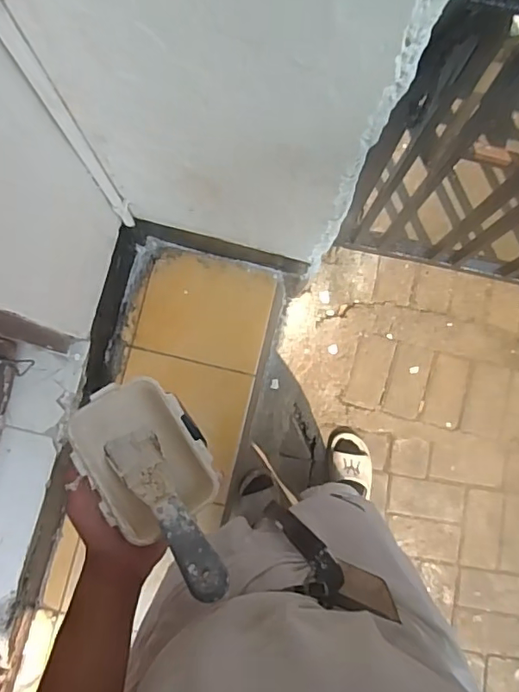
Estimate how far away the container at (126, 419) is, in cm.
50.4
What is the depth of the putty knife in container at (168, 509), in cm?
47.8
